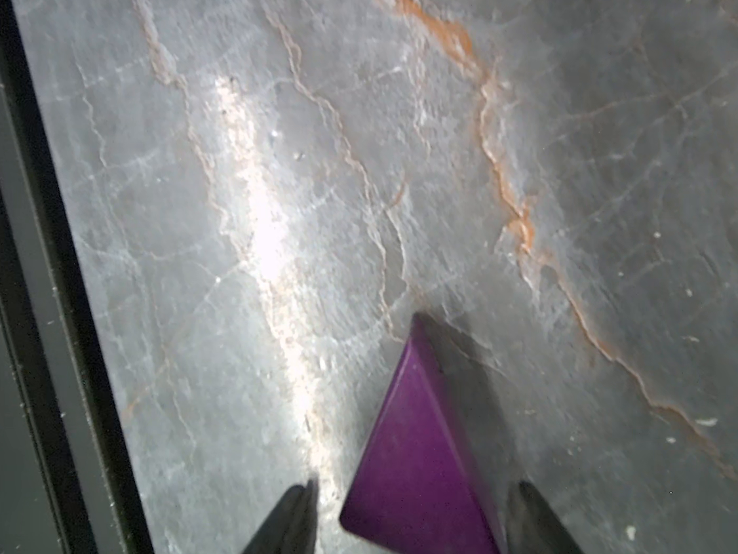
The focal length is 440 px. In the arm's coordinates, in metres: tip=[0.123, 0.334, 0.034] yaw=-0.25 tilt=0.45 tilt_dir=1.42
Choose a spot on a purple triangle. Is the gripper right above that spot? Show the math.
Purple triangle: pixel (417, 476)
Spot straight below the gripper: (413, 500)
Offset right in the picture ≈ 0.001 m
Offset up in the picture ≈ 0.005 m
Picture right, in the arm's axes = (cos(yaw), sin(yaw)) = (cos(-0.25), sin(-0.25)) = (0.969, -0.247)
Picture up, in the arm's axes = (-sin(yaw), cos(yaw)) = (0.247, 0.969)
Move = offset right * picture right + offset up * picture up = 0.001 * (0.969, -0.247) + 0.005 * (0.247, 0.969) = (0.002, 0.005) m
New position = tip + move = (0.123, 0.334) + (0.002, 0.005) = (0.125, 0.339) m
Distance to move = sqrt(0.002^2 + 0.005^2) = 0.005 m
Lined up (within 0.02 m)? 0.005 < 0.02, so yes
